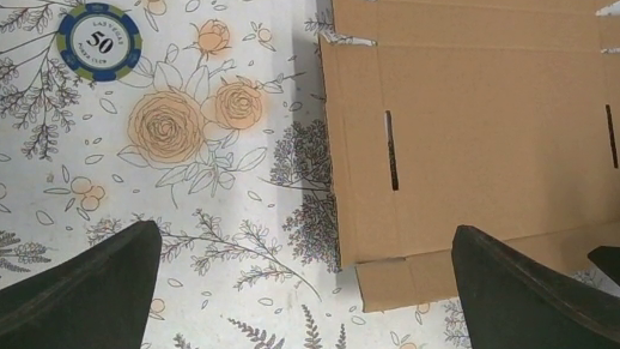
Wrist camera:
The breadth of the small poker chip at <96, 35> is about four centimetres.
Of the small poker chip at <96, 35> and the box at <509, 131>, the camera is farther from the box.
